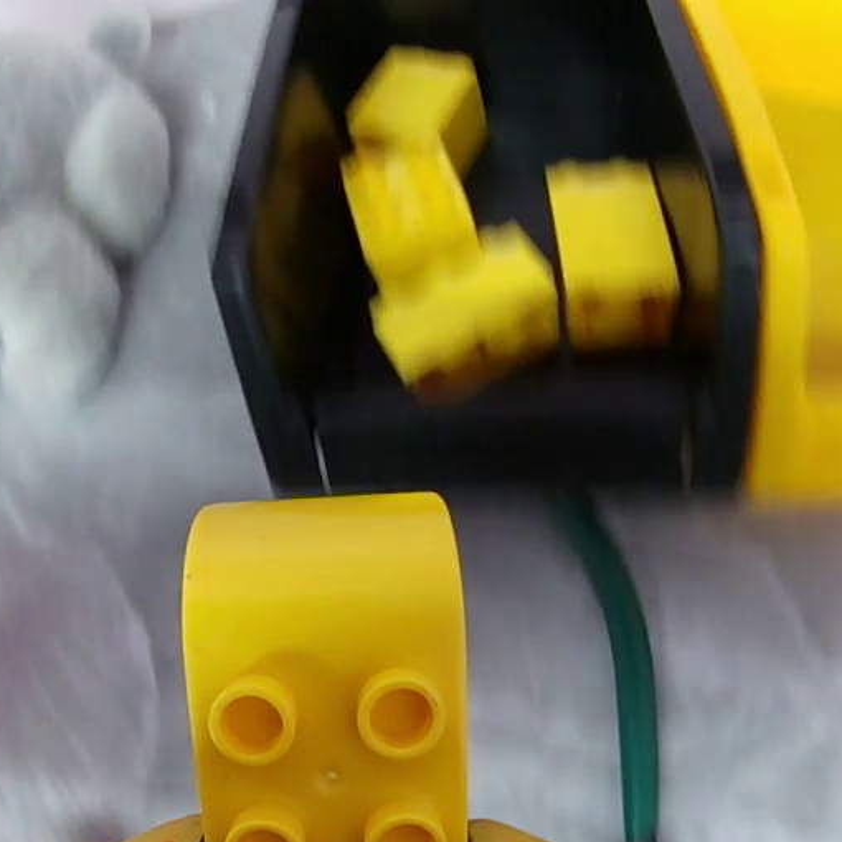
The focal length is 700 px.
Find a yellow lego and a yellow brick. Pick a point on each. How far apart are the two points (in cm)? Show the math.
Yellow lego: pixel (326, 608), depth ~ 7.7 cm
Yellow brick: pixel (416, 99), depth ~ 19.6 cm
Difference across the image ~ 14.5 cm
Depth difference = 19.6 - 7.7 = 11.9 cm
Straight-line distance = sqrt(difference across the image**2 + depth difference**2) = sqrt(14.5**2 + 11.9**2) = 18.8 cm
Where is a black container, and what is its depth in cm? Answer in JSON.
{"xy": [581, 78], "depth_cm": 20.4}
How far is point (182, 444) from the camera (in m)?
0.233
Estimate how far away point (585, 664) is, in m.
0.177
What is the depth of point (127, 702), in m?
0.216
